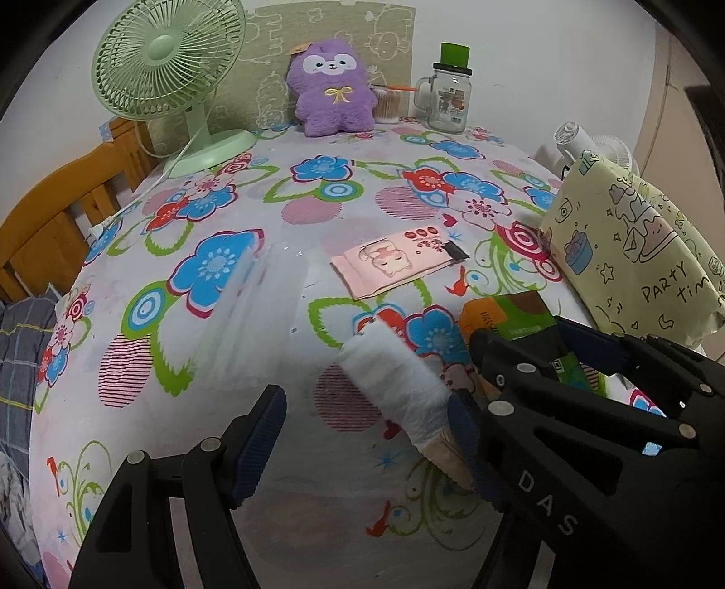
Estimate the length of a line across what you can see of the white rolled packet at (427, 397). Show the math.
Real span ≈ 2.7 cm
Opposite edges: (398, 425), (444, 383)
Span in the image = √((444 - 398)² + (425 - 383)²) = 62 px
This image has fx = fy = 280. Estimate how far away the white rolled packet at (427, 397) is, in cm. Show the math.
Depth = focal length · real span / span in the image = 280 · 2.7 / 62 = 12.2 cm
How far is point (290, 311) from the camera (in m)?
0.162
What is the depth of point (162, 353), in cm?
14.1
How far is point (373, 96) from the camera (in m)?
0.371
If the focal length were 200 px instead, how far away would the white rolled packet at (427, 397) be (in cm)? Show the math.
Depth = focal length · real span / span in the image = 200 · 2.7 / 62 = 8.7 cm
